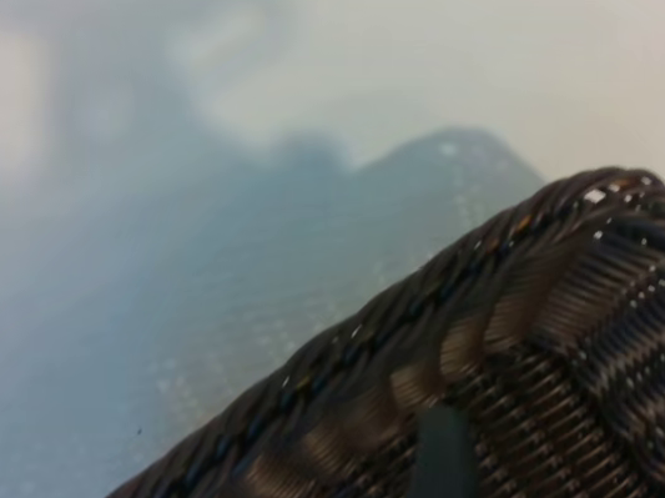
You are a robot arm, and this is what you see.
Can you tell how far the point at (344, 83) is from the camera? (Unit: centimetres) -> 27
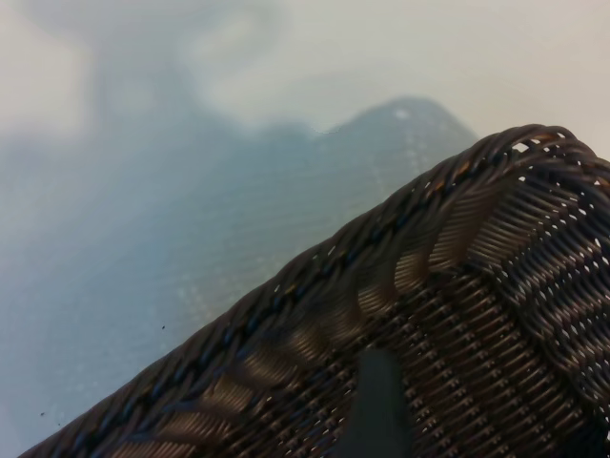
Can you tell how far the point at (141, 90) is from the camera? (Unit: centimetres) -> 28
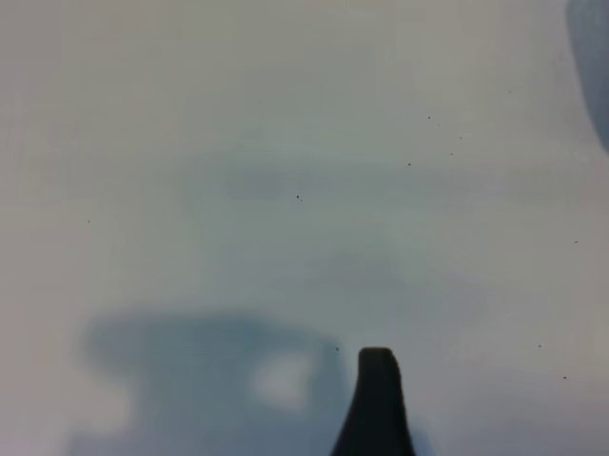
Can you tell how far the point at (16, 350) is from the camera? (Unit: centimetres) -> 17
